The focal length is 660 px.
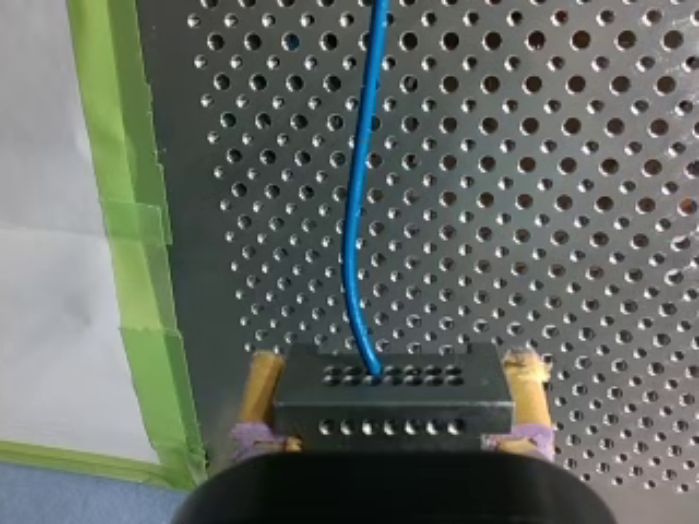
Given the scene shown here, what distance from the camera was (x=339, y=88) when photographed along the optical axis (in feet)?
1.105

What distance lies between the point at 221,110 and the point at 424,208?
0.395 ft

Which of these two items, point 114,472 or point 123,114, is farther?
point 114,472

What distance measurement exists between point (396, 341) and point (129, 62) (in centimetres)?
21.6

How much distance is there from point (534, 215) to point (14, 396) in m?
0.407

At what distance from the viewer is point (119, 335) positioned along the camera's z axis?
454mm

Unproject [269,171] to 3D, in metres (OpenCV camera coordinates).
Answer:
(-0.044, -0.050, 0.369)

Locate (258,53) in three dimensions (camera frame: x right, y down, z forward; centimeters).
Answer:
(-4.5, -10.5, 33.8)

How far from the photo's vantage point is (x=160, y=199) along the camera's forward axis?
395mm

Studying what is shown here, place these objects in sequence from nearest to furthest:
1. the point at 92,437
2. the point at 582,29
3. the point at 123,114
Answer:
the point at 582,29
the point at 123,114
the point at 92,437

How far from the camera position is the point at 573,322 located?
1.210 ft

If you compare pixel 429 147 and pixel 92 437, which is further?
pixel 92 437

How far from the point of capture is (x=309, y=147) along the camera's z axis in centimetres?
35.7

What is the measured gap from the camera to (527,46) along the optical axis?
0.306 meters

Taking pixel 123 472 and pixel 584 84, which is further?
pixel 123 472

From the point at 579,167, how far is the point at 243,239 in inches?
7.64

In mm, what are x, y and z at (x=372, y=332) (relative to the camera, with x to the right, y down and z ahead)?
(14, 44, 407)

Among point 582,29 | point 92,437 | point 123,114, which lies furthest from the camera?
point 92,437

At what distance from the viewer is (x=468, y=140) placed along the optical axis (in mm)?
337

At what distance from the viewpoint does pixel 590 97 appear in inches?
12.15

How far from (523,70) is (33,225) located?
309mm

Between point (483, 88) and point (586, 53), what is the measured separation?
0.049 m

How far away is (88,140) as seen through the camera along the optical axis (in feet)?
1.263
